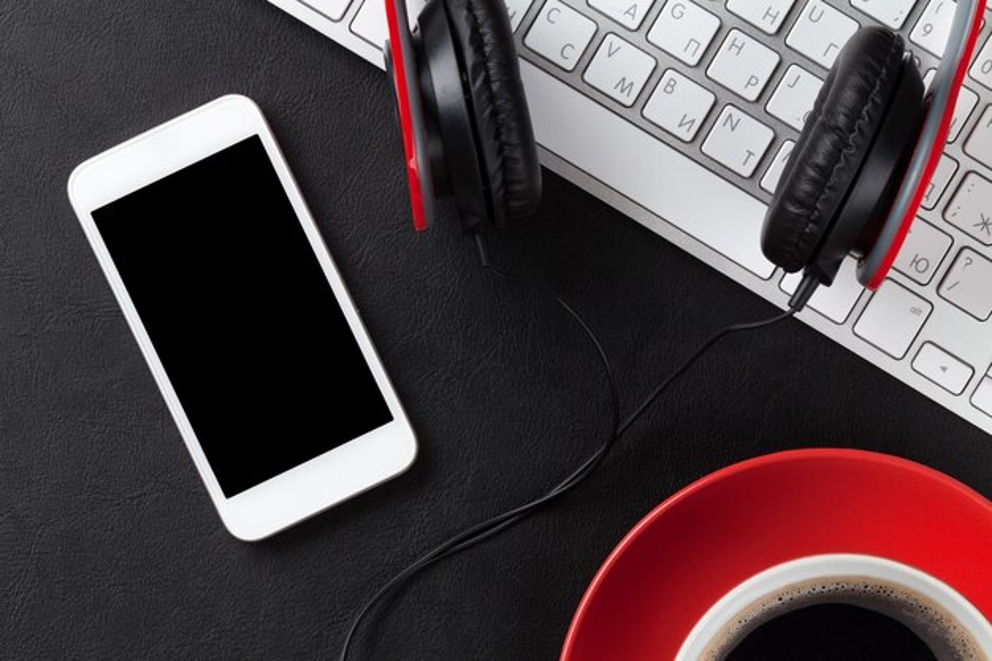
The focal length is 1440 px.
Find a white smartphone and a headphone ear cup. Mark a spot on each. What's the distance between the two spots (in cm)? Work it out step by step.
White smartphone: at (243, 317), depth: about 42.7 cm
Headphone ear cup: at (834, 148), depth: about 36.8 cm
Offset in the image plane: about 16.7 cm
Depth offset = 42.7 - 36.8 = 5.9 cm
Total distance = sqrt(offset in the image plane^2 + depth offset^2) = sqrt(16.7^2 + 5.9^2) = 17.7 cm
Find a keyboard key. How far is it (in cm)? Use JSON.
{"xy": [647, 168], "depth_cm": 40.6}
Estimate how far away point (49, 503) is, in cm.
43.4
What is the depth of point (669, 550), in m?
0.389
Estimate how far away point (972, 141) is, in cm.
39.9
